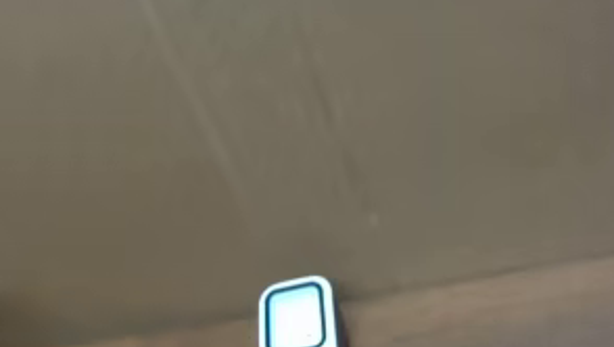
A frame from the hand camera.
Q1. For the log: distance between the spot at pixel <211, 130> and the spot at pixel <239, 1>? Measure in centimetres.
A1. A straight line from the spot at pixel <211, 130> to the spot at pixel <239, 1> would be 15.9 centimeters long.

Q2. So how far away from us is the spot at pixel <211, 130> in this picture? Measure in centimetres.
A2. The z-distance from the camera to the spot at pixel <211, 130> is 76.9 centimeters.

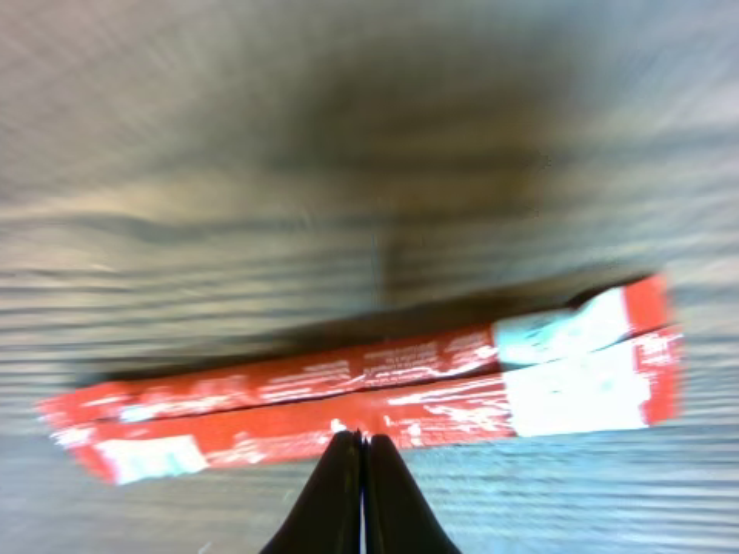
Q3. For the log: distance between the spot at pixel <438, 157> and the spot at pixel <102, 157>? Measure in centimetres.
A3. A straight line from the spot at pixel <438, 157> to the spot at pixel <102, 157> would be 7.6 centimeters long.

Q4. So how far away from us is the spot at pixel <438, 157> in this picture? Measure in centimetres.
A4. The z-distance from the camera to the spot at pixel <438, 157> is 9.9 centimeters.

